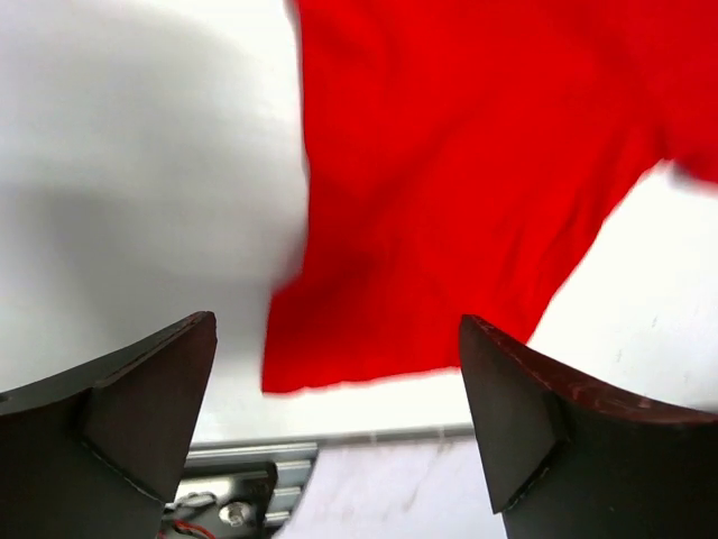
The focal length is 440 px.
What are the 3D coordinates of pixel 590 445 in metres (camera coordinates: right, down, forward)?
(0.036, 0.026, 0.066)

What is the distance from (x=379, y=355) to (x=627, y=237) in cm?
15.7

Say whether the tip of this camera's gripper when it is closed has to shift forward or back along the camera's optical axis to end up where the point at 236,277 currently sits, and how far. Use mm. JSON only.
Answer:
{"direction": "forward", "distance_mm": 40}

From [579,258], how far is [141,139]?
22.5cm

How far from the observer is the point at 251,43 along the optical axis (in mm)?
141

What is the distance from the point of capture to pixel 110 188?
153mm

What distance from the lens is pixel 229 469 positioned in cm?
25.9

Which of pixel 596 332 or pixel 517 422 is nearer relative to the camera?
pixel 517 422

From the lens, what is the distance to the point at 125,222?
6.36 inches

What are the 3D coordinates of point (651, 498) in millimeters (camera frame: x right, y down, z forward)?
(39, 29, 57)

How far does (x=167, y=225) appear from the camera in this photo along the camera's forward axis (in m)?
0.167

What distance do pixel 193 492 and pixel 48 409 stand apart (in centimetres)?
21.8

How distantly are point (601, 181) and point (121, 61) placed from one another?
21.2 centimetres

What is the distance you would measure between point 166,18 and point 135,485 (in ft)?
0.420

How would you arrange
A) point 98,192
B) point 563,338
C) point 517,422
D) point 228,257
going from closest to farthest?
1. point 517,422
2. point 98,192
3. point 228,257
4. point 563,338

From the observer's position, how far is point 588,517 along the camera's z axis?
0.071 m

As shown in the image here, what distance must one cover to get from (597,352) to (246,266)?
0.259 meters

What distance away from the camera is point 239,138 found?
157mm

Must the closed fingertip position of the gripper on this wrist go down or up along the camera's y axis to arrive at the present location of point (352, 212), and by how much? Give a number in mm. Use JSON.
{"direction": "up", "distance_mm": 42}

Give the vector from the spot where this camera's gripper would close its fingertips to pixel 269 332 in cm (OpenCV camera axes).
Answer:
(-3.3, 1.2, 6.2)

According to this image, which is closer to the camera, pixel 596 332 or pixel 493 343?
pixel 493 343

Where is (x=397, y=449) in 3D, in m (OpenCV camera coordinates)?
(0.032, 0.120, 0.299)

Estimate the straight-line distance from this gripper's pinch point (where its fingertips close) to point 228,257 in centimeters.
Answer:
6.1

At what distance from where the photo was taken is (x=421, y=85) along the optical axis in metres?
0.166

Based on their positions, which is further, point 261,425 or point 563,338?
point 563,338

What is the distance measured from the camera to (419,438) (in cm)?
30.1

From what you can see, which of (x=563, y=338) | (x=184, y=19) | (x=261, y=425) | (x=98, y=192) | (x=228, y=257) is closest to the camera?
(x=184, y=19)
